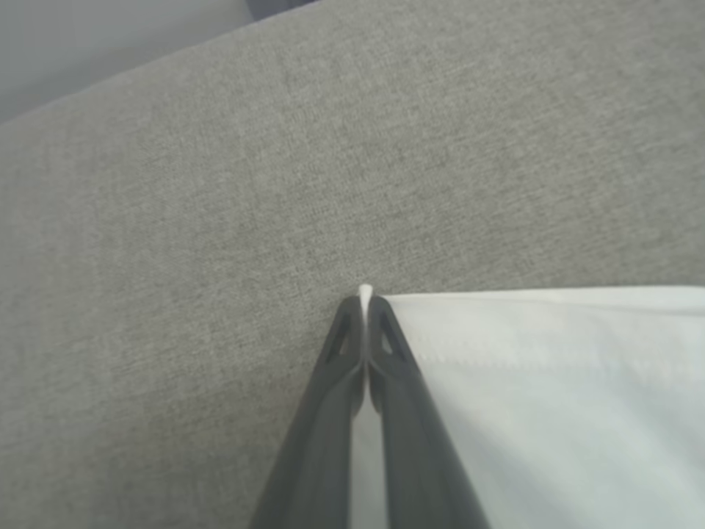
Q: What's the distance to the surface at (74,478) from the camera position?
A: ~8.8 centimetres
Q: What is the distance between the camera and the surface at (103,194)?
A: ~10.8 centimetres
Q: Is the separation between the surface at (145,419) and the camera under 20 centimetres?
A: Yes
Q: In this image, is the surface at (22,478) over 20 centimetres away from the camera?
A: No
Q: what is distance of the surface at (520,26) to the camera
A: ~10.2 centimetres
